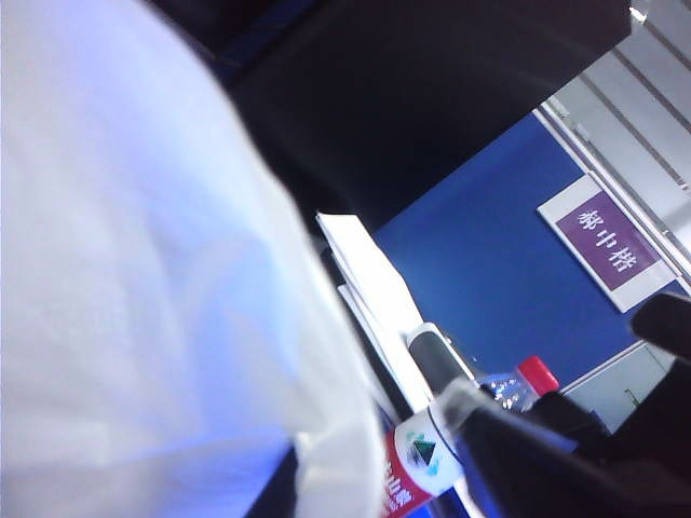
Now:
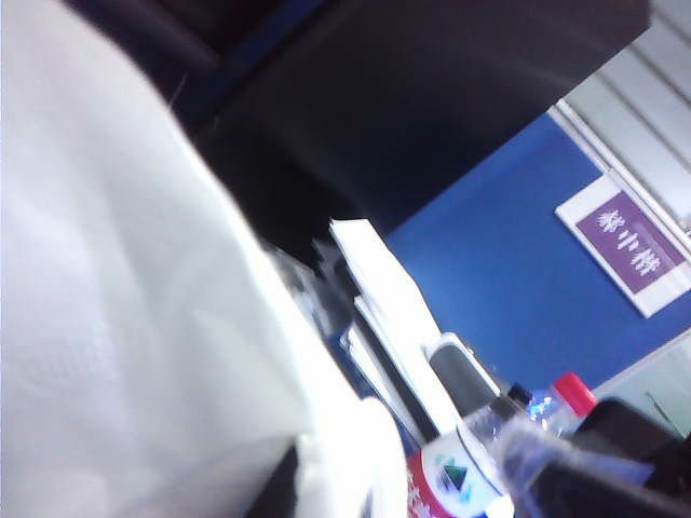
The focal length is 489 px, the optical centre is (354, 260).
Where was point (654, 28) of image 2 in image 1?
[639, 34]
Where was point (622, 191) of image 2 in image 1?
[602, 191]
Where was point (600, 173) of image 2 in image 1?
[582, 173]
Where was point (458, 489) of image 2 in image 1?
[426, 463]
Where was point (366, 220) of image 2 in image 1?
[355, 216]
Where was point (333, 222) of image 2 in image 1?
[319, 216]
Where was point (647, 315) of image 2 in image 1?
[623, 311]
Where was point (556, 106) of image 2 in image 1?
[541, 107]
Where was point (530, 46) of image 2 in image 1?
[512, 50]
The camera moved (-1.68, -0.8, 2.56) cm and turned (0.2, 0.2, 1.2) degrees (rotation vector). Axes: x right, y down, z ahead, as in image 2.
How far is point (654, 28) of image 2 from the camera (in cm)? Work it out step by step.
Match in image 1: (639, 34)
Lens distortion: small
With the camera's turn undone = (639, 34) rotated by (-0.2, -0.2, -1.2) degrees = (632, 31)
Parallax in x = 632 - 654 = -22 px
Pixels from centre = 632 - 354 = 278 px
Depth = (focal length * move right - pixels from centre * move ahead) / parallax = (489 * (-1.68) - 278 * 2.56) / (-22) = (-821.52 - 711.68) / (-22) = -1533.2 / (-22) = 69.7 cm
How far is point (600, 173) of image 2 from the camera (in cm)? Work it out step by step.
Match in image 1: (582, 173)
Lens distortion: small
With the camera's turn undone = (582, 173) rotated by (-0.2, -0.2, -1.2) degrees = (578, 170)
Parallax in x = 578 - 600 = -22 px
Pixels from centre = 578 - 354 = 224 px
Depth = (focal length * move right - pixels from centre * move ahead) / parallax = (489 * (-1.68) - 224 * 2.56) / (-22) = (-821.52 - 573.44) / (-22) = -1394.96 / (-22) = 63.4 cm
